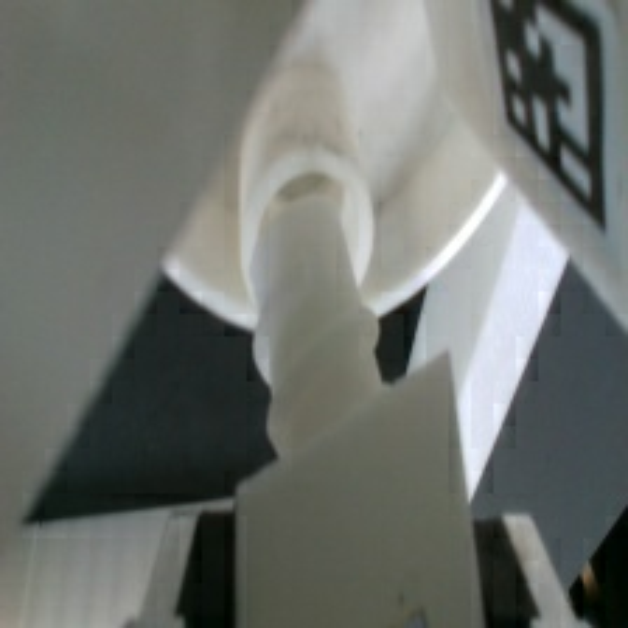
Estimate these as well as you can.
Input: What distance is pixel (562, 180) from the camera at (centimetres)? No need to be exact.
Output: Approx. 7cm
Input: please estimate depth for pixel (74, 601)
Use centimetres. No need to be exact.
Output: Approx. 17cm
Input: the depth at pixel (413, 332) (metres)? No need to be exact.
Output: Approx. 0.18m
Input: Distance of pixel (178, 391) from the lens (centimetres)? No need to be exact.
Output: Approx. 17cm
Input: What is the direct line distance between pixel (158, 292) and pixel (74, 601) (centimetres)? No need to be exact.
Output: Approx. 8cm
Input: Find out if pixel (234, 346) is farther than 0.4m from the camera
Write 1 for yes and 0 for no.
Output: 0
